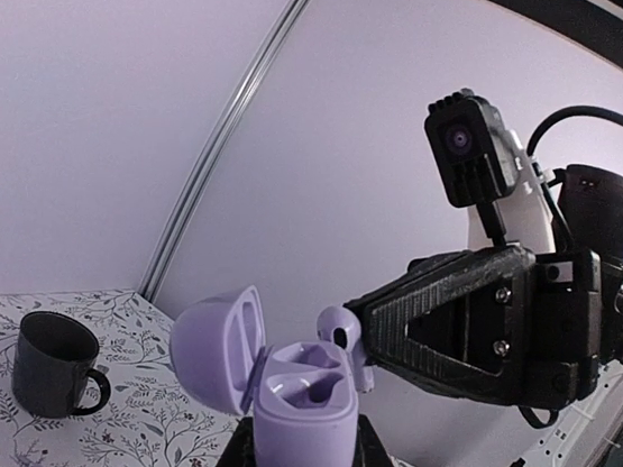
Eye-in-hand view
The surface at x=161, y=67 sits 21.9 in from the camera.
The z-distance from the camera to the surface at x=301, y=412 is 2.4 in.
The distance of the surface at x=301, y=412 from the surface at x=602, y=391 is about 20.3 in.
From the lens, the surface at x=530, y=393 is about 5.1 in away.
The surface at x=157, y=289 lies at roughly 31.5 in from the camera.
